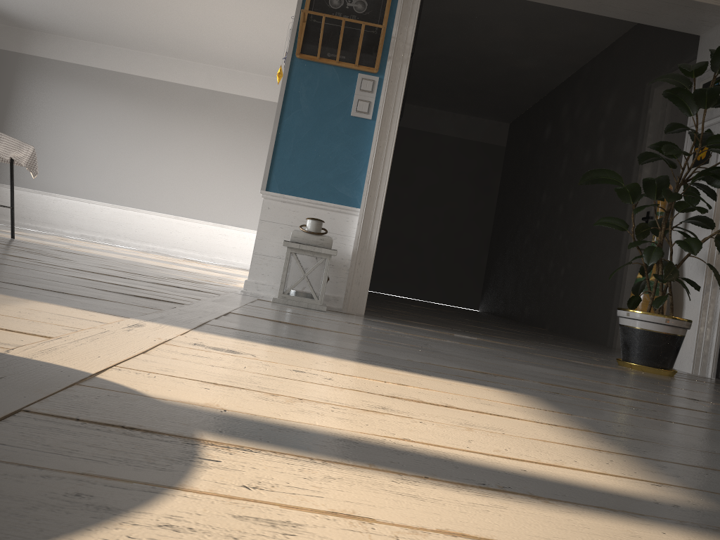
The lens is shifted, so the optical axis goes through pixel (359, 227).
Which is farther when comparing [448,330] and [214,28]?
[214,28]

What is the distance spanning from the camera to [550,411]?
138 cm

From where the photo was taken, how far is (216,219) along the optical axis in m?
9.52

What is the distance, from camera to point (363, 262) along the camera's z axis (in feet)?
11.7

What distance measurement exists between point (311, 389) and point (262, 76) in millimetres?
9079

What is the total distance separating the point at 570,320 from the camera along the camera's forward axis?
6.10 meters

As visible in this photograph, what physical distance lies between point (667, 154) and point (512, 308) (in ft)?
16.7

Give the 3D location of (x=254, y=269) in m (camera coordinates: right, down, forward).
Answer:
(-0.61, 0.24, 3.56)

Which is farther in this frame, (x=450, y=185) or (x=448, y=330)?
(x=450, y=185)

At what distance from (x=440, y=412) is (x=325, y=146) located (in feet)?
8.65

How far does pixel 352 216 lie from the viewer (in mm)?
3610

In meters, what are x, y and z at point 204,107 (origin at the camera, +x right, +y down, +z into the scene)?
(-2.40, -1.86, 9.63)

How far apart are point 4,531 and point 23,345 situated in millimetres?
693

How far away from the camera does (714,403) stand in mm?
2187

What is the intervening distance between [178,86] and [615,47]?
6354 millimetres

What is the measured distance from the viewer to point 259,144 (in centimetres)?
963

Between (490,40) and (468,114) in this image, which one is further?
(468,114)

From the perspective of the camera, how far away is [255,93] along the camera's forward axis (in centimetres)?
968

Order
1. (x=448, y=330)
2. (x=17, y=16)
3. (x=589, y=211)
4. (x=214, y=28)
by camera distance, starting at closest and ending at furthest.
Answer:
(x=448, y=330) < (x=589, y=211) < (x=214, y=28) < (x=17, y=16)

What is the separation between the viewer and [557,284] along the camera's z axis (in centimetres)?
660

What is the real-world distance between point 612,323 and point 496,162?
16.2 feet

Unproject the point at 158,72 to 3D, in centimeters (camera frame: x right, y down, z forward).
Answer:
(-312, -239, 962)

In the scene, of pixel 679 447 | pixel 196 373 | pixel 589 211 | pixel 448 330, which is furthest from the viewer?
pixel 589 211
